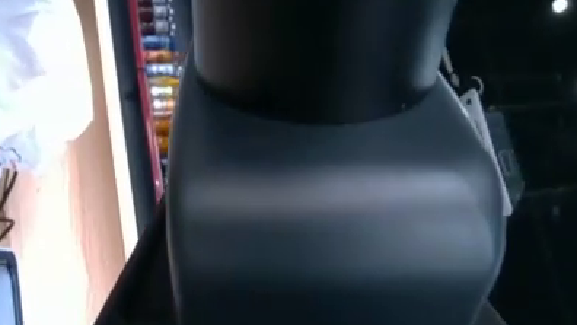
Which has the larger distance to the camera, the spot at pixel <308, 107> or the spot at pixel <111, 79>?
the spot at pixel <111, 79>
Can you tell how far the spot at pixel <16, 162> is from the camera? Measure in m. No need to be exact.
around 0.44 m
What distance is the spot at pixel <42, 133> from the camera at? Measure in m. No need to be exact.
around 0.52 m
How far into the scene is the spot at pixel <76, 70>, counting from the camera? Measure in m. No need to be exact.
around 0.58 m
